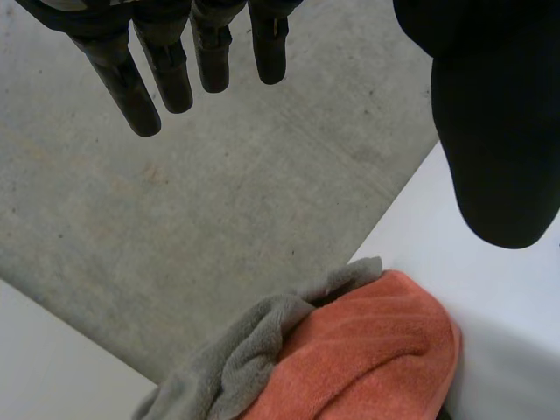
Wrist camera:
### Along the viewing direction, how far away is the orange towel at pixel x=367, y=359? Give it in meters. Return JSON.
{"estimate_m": 0.295}

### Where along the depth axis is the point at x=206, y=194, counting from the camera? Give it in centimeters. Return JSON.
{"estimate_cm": 65.4}

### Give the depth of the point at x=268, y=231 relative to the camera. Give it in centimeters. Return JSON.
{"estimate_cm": 66.8}

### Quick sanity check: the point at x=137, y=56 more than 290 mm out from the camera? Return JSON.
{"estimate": true}

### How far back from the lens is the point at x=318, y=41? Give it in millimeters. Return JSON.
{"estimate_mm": 662}

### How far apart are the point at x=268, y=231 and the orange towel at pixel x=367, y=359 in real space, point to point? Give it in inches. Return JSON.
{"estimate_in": 15.6}

